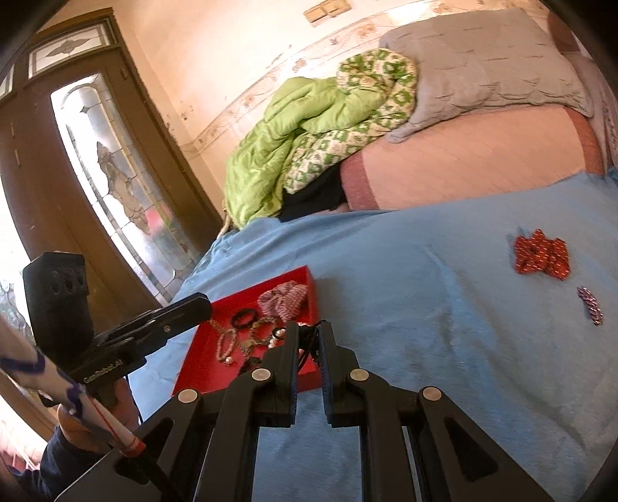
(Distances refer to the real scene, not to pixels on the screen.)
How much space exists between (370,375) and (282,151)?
2.545ft

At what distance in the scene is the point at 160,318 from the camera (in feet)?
0.491

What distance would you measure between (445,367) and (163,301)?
1.203 metres

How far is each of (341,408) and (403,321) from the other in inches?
9.53

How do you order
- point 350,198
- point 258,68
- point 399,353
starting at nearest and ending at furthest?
1. point 399,353
2. point 350,198
3. point 258,68

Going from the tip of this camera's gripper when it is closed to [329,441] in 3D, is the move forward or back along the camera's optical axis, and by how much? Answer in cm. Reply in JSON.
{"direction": "forward", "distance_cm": 6.0}

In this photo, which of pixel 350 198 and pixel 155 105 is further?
pixel 155 105

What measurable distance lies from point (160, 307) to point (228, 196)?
637mm

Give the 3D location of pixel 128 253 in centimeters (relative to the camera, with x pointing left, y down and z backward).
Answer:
(84.4, -6.2, -90.1)

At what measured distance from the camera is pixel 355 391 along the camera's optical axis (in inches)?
2.92

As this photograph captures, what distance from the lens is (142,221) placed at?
966mm

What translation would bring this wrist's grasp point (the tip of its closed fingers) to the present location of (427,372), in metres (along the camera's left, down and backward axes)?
(-0.127, 0.074, -0.077)

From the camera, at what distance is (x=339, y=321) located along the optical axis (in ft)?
1.109

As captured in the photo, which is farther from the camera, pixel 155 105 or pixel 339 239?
pixel 155 105

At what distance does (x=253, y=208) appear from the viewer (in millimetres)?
783

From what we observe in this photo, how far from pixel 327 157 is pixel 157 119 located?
43.73 inches

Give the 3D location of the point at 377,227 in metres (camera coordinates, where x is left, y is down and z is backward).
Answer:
(-0.166, -0.090, -0.524)

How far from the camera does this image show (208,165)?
1226mm

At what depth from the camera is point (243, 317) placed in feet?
1.457

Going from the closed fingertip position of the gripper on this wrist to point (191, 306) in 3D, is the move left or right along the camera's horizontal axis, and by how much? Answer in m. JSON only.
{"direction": "left", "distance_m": 0.088}

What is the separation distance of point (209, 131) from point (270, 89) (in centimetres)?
46.0

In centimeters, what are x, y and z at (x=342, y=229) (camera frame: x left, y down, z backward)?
(-9.5, -9.3, -58.6)

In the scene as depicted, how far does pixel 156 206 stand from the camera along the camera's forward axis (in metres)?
1.022

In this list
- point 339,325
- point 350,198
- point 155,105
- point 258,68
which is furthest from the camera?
point 155,105

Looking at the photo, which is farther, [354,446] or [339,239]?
[339,239]

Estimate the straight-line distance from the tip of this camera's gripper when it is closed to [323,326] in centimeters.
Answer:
1.6

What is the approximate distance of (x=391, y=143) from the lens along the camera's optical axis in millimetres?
518
